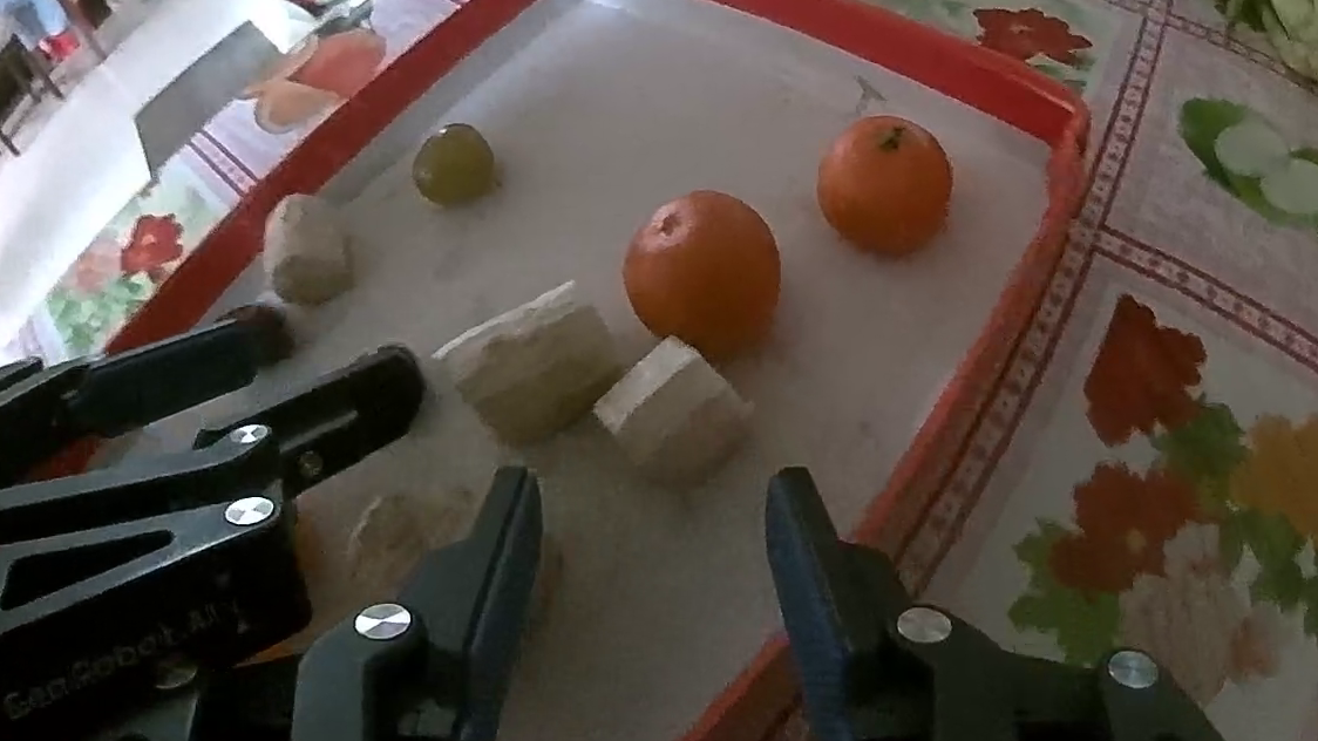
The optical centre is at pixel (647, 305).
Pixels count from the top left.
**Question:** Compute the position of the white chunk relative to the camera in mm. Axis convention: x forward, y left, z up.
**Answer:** (141, -6, -22)

